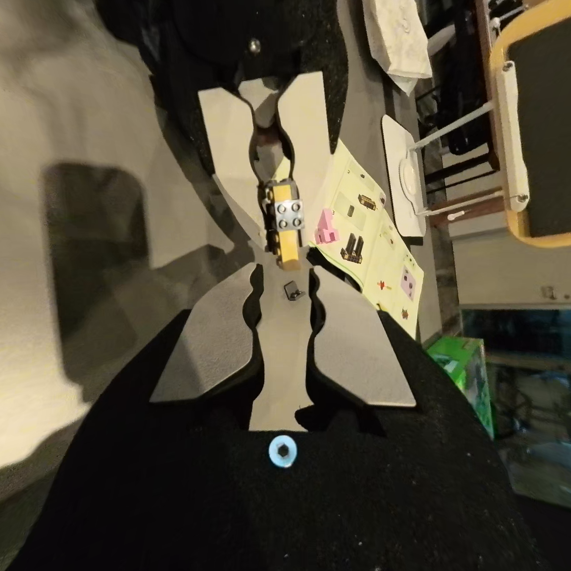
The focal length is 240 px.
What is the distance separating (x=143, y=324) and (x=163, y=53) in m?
0.178

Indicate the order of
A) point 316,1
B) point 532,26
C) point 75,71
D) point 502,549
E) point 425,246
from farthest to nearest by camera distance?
1. point 425,246
2. point 532,26
3. point 75,71
4. point 316,1
5. point 502,549

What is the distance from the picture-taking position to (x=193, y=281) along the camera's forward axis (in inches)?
7.19

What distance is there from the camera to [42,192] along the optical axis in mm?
130

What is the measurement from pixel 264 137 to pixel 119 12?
123 mm

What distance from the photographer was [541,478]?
2.464m

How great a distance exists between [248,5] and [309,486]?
189 mm

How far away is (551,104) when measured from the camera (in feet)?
1.101

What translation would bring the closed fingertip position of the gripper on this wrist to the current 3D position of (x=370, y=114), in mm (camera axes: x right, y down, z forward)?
(145, -282, 266)

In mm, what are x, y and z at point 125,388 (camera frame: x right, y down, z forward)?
(-44, 28, 65)

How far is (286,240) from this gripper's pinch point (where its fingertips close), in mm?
17

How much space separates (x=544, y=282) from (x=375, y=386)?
13.001ft

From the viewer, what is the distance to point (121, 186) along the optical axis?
155 mm

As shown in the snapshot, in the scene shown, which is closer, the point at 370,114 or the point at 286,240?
the point at 286,240

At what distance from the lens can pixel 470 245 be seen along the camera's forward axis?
318.7cm

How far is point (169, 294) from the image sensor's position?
0.170 meters

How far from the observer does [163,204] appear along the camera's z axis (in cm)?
17.2

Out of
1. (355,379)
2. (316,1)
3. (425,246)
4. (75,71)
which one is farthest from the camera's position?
(425,246)

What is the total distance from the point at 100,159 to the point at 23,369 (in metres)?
0.125

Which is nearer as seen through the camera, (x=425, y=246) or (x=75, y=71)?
(x=75, y=71)

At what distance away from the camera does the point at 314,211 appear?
0.483 feet

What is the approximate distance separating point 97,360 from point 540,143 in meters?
0.574

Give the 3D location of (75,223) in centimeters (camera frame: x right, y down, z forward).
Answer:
(-12.1, -3.6, 13.9)

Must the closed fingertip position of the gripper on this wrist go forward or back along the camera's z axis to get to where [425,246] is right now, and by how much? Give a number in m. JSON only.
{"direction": "forward", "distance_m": 0.406}

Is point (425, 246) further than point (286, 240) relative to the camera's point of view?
Yes

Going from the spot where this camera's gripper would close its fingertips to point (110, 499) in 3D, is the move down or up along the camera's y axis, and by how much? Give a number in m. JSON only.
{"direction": "down", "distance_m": 0.048}

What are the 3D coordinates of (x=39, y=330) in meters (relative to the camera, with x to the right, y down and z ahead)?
(-0.129, 0.024, 0.125)
